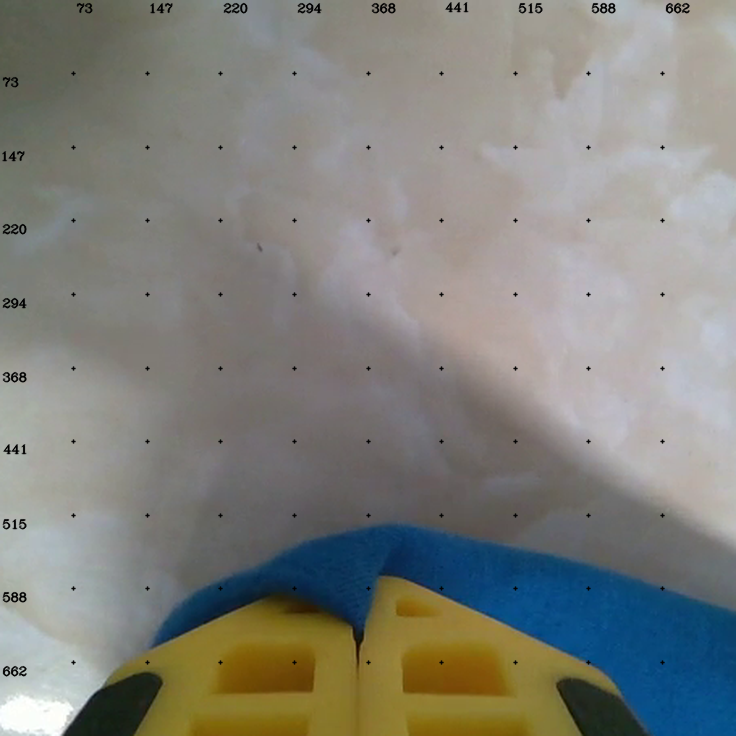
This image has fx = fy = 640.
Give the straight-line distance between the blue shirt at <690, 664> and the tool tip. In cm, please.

11.3

